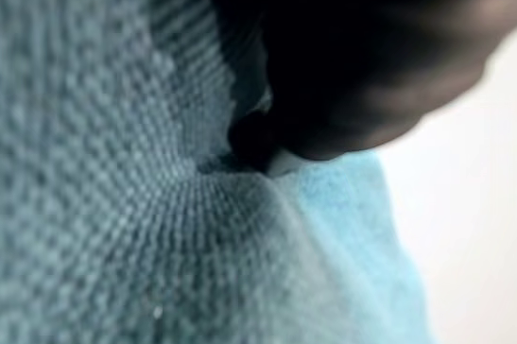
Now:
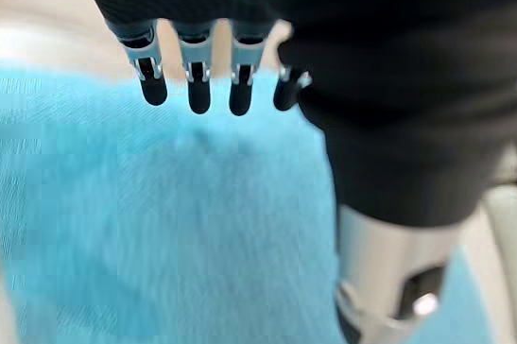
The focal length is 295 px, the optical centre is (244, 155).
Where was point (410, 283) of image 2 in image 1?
moved
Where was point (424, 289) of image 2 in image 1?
moved
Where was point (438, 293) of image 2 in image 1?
moved
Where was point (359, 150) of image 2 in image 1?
on the gripper
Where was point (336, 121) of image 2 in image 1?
on the gripper
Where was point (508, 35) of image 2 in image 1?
moved
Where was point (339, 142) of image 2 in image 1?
on the gripper
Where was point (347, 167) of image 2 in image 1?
on the gripper
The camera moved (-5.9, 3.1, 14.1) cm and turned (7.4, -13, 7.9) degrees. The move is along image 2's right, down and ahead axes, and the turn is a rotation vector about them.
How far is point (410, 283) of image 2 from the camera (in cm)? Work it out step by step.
Same point in image 1: it moved, so can't triangulate
Estimated depth ≈ 6.0 cm
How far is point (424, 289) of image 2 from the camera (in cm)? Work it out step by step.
Same point in image 1: it moved, so can't triangulate
Estimated depth ≈ 6.1 cm
